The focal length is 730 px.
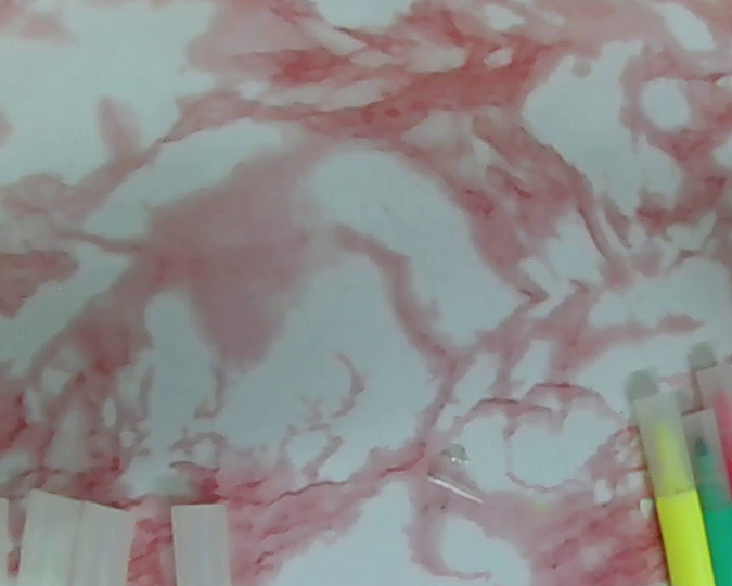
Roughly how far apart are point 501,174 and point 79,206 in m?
0.14

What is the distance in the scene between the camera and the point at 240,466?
205 mm

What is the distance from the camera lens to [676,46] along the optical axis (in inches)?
11.97

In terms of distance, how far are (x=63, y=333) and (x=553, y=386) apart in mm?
156

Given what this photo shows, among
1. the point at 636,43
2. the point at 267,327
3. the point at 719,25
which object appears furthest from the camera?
the point at 719,25

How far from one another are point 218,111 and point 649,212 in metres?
0.16

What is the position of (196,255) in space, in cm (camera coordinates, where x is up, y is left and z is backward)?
(1.2, 5.1, -22.0)

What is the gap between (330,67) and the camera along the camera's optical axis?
25.1 cm

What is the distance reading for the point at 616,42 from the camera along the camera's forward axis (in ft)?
0.96

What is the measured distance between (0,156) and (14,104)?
0.064 ft

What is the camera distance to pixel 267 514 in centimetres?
20.3

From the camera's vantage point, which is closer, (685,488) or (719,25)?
(685,488)

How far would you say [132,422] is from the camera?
0.20 m

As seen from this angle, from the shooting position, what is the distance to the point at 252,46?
0.25m

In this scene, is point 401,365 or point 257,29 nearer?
point 401,365

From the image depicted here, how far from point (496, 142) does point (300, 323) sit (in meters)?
0.10

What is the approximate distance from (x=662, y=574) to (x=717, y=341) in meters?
0.09

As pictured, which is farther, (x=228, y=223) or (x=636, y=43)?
(x=636, y=43)

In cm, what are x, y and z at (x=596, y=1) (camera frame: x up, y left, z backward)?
(13.2, -9.9, -29.8)

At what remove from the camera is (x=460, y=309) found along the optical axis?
236mm

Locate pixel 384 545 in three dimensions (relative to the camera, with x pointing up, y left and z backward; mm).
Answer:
(-74, -5, -208)

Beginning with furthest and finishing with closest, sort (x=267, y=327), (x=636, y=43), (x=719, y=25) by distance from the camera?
(x=719, y=25) > (x=636, y=43) > (x=267, y=327)

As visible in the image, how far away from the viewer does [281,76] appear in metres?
0.24
